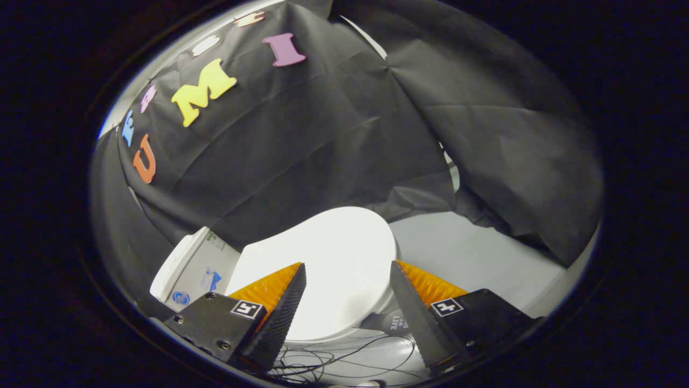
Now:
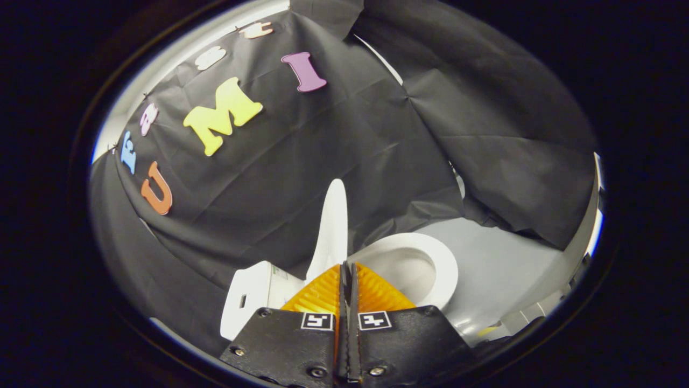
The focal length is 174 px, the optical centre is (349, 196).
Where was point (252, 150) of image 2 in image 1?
[225, 121]
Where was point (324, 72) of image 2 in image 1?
[305, 49]
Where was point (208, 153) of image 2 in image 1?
[185, 124]
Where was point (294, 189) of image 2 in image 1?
[261, 162]
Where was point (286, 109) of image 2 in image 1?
[259, 82]
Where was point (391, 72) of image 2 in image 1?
[372, 46]
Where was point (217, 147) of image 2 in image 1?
[194, 119]
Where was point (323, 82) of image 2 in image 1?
[301, 57]
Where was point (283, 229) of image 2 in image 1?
[250, 203]
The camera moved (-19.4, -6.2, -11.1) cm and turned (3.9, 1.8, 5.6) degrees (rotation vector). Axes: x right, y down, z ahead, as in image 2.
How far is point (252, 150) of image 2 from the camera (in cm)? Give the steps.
In image 1: (225, 121)
Lens distortion: too large to triangulate
Depth ≈ 72.5 cm
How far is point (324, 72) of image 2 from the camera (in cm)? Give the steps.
In image 1: (305, 49)
Lens distortion: too large to triangulate
Depth ≈ 65.6 cm
